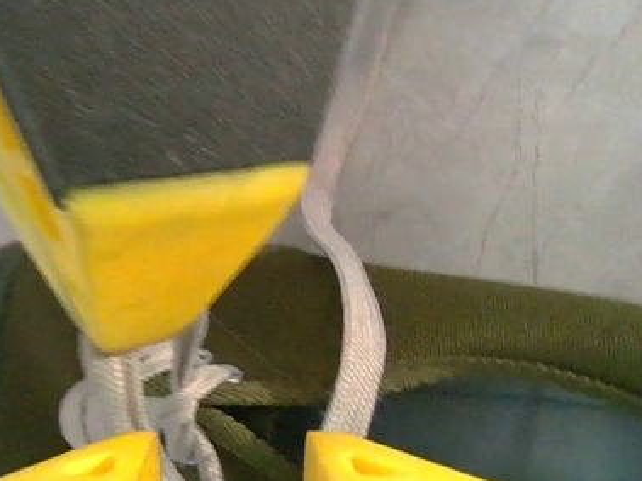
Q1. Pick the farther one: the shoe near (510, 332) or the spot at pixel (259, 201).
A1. the shoe near (510, 332)

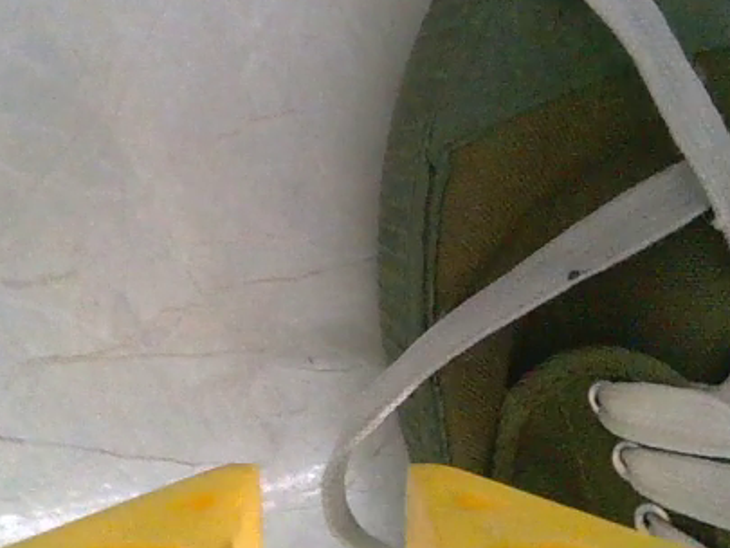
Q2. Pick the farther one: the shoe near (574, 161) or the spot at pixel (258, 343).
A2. the spot at pixel (258, 343)

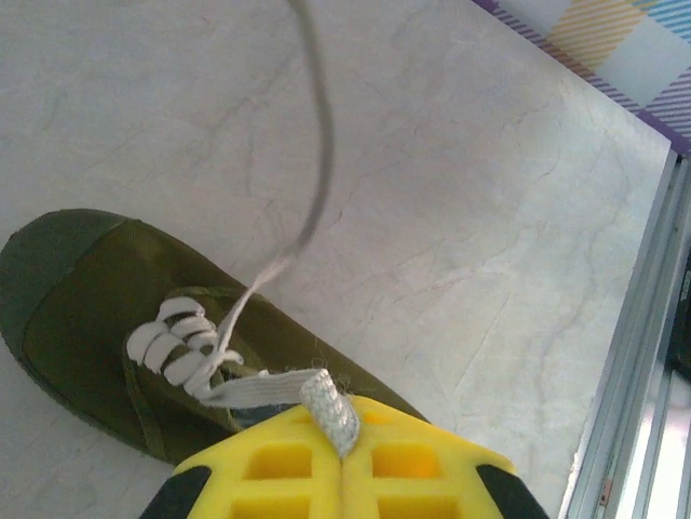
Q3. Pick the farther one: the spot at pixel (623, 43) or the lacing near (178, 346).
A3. the spot at pixel (623, 43)

